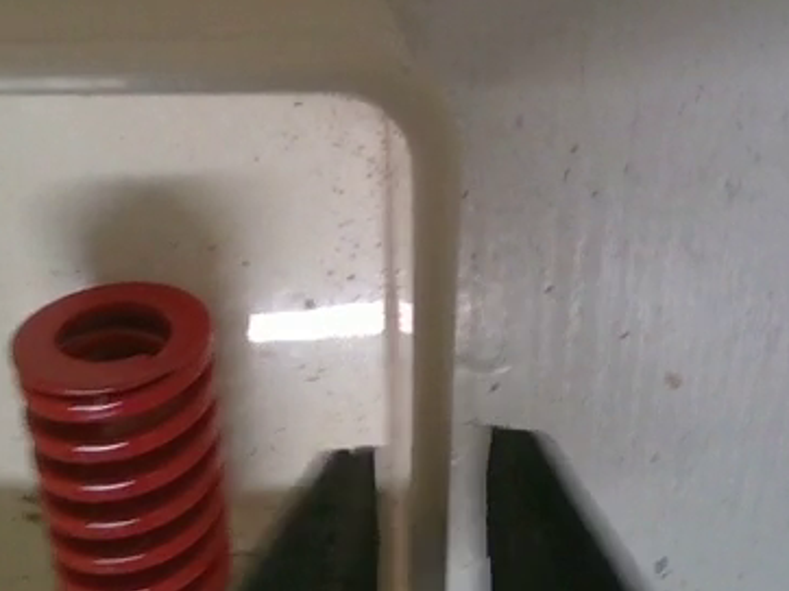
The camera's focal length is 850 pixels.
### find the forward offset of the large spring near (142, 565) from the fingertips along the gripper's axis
About 1.9 cm.

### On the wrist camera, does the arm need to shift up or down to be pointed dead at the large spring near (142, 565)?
Down.

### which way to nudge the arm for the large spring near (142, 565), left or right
Left.

